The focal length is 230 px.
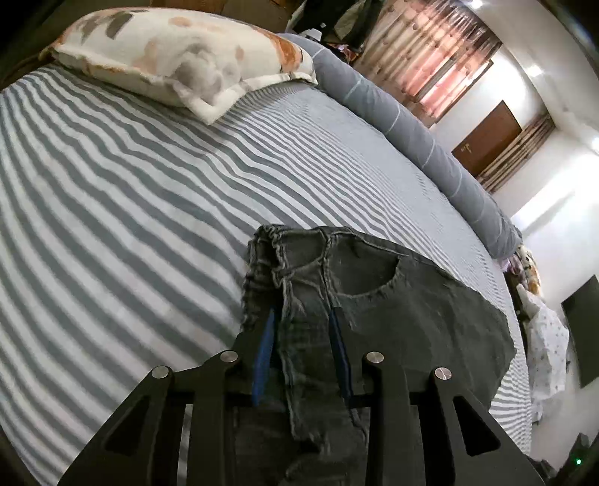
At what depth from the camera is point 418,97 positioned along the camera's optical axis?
2.372 meters

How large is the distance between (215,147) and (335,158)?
0.189 m

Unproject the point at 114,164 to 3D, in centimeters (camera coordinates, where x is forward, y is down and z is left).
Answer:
(11.8, -6.4, 13.6)

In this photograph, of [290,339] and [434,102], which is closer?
[290,339]

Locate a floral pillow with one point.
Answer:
(176,60)

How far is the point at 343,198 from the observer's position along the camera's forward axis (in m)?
0.259

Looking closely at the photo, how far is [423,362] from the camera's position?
0.189 meters

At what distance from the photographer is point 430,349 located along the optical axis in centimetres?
20.5

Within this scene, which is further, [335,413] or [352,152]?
[352,152]

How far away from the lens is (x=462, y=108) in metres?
2.279

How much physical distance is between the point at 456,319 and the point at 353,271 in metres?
0.220

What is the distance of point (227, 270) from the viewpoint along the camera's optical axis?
0.434 feet

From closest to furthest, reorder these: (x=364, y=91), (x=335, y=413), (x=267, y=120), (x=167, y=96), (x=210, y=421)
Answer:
(x=210, y=421), (x=335, y=413), (x=167, y=96), (x=267, y=120), (x=364, y=91)

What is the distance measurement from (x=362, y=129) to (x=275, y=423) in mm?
669

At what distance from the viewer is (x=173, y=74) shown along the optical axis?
0.133 m

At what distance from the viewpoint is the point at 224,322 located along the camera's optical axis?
11.5cm

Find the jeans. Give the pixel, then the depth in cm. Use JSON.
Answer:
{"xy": [300, 284], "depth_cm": 15.3}

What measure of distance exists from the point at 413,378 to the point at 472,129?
399.5 cm

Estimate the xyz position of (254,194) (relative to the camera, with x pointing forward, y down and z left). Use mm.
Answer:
(180, -46, 38)
